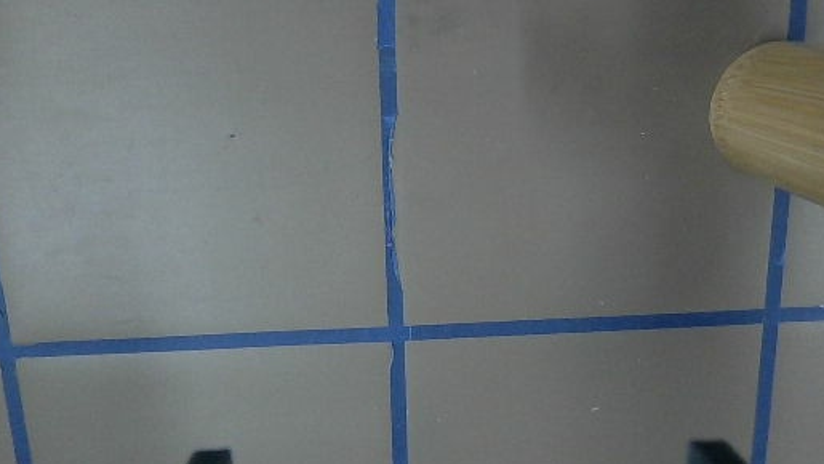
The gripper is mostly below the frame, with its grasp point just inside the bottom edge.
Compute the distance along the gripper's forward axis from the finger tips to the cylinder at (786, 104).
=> 21.4cm
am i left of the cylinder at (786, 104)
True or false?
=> true
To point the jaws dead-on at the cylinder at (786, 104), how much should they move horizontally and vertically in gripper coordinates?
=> right: 17.6cm and up: 7.7cm
